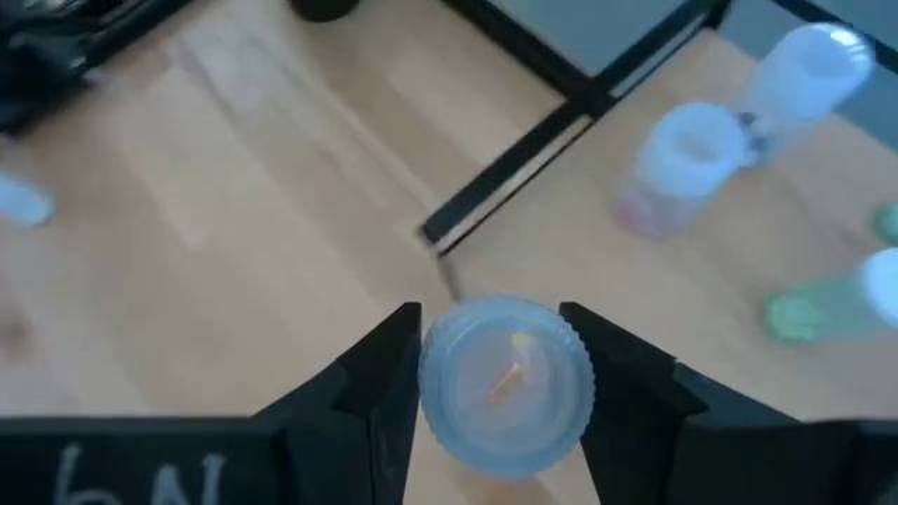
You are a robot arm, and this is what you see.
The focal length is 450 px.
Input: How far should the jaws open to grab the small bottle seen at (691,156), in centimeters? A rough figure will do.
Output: 3 centimeters.
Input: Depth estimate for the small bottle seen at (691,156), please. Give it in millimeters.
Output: 162 millimeters.
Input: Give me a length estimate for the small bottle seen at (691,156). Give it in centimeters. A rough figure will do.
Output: 7 centimeters.
